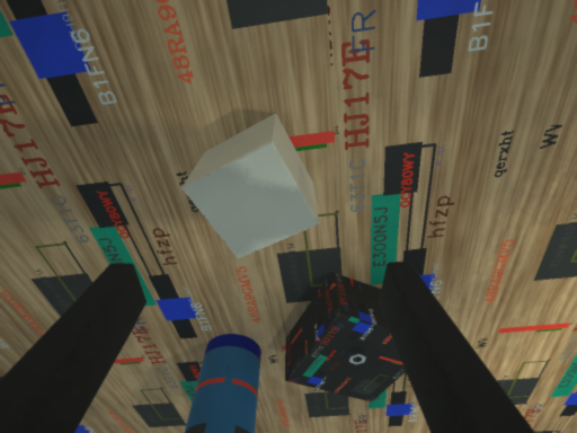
From the viewpoint of this photo, the nut located at (356, 355) is 25 centimetres away.
Relative to the camera, the box located at (338, 332) sits at a depth of 25 centimetres.
The distance between the lens and the block located at (254, 188) is 17 centimetres.
With the point at (170, 61) set to zero depth, the point at (433, 220) sits at 6 centimetres.
In this image, the point at (411, 397) is behind the point at (91, 268) by roughly 12 centimetres.
